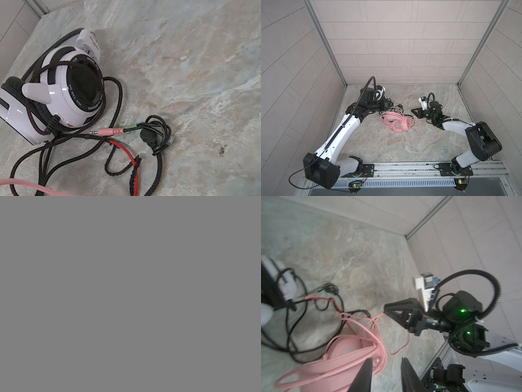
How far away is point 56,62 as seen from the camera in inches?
10.85

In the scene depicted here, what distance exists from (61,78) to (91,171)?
0.112 metres

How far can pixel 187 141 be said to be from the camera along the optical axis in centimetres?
24.2

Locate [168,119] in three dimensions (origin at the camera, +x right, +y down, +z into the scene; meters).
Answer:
(0.040, 0.025, 0.269)

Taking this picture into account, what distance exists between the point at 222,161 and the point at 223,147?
1.3 centimetres

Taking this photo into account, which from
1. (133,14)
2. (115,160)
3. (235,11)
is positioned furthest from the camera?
(133,14)

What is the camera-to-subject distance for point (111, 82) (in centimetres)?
36.2

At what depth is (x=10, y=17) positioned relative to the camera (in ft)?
2.268

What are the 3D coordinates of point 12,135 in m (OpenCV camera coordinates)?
(-0.236, 0.068, 0.433)

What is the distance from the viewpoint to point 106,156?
0.927 ft

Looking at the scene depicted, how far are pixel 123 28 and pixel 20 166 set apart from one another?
27.8cm

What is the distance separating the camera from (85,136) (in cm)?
31.5

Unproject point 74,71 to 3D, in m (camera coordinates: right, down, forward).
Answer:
(-0.068, -0.027, 0.280)

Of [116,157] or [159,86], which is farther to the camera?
[159,86]

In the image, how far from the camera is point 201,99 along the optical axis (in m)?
0.264

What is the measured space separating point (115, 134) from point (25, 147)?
0.193m

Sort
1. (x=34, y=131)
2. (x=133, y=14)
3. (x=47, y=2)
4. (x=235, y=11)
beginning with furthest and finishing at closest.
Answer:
(x=47, y=2), (x=133, y=14), (x=235, y=11), (x=34, y=131)

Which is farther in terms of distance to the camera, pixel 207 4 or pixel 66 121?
pixel 207 4

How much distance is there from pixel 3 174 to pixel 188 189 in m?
0.327

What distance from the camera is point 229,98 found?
0.818ft

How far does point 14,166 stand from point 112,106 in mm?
181

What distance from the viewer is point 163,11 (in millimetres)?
393

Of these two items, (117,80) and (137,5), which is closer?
(117,80)
